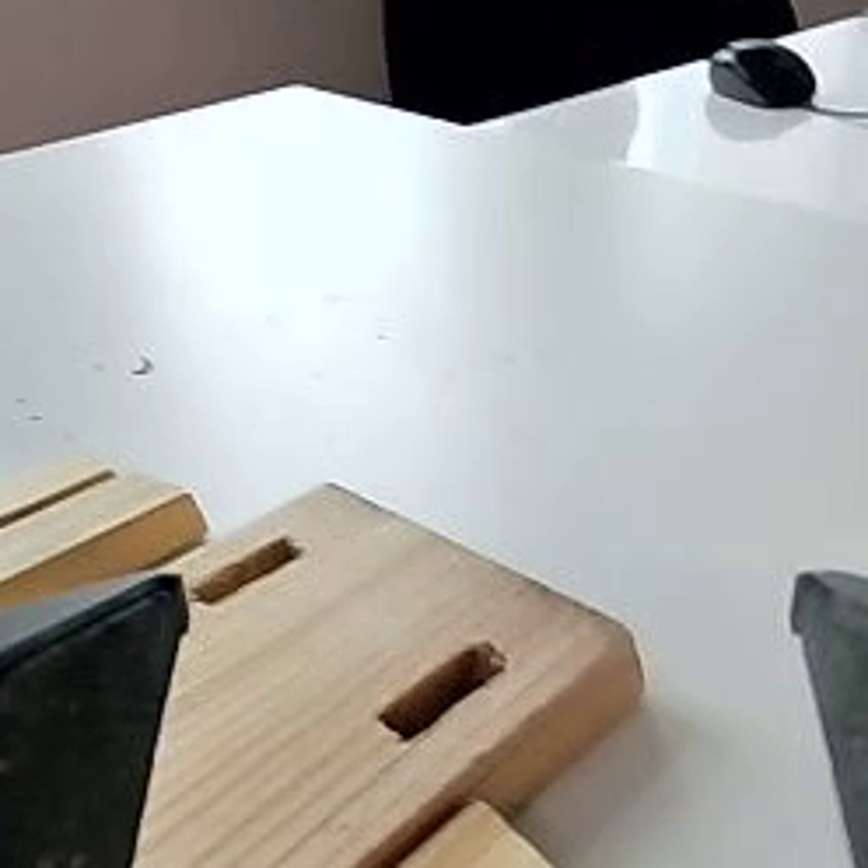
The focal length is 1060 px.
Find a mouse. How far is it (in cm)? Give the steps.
Location: (768, 78)
Edge pixels: (712, 73), (810, 73)
Size in pixels = 810 − 712 = 98 px
Real size ≈ 7.8 cm
Distance = focal length × real size ÷ size in pixels = 1060 × 7.8 ÷ 98 = 84.4 cm
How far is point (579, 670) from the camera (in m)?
0.274
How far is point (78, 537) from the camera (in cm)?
35.1
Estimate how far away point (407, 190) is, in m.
0.694
